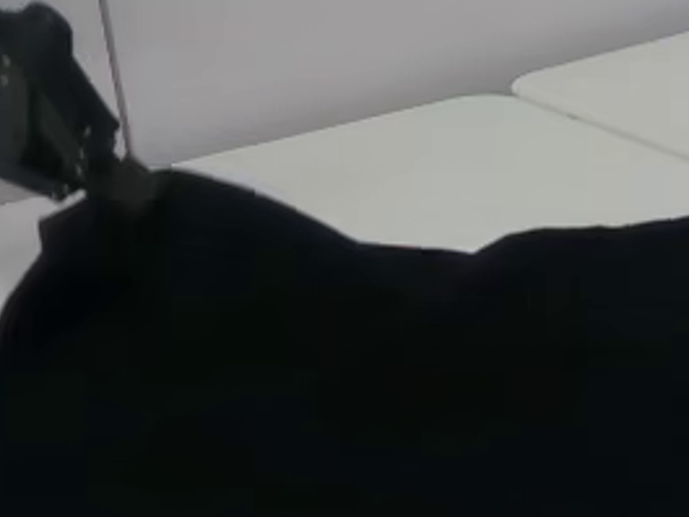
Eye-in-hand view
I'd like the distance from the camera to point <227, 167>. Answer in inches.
Around 31.7in.
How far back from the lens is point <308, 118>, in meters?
The camera is 0.876m from point <308, 118>.
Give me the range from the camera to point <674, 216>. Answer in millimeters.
661mm from the camera.
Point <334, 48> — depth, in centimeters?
Estimated at 87.0cm.
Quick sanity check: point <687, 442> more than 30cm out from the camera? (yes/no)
Yes
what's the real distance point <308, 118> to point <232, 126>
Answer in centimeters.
Looks like 4.4cm.
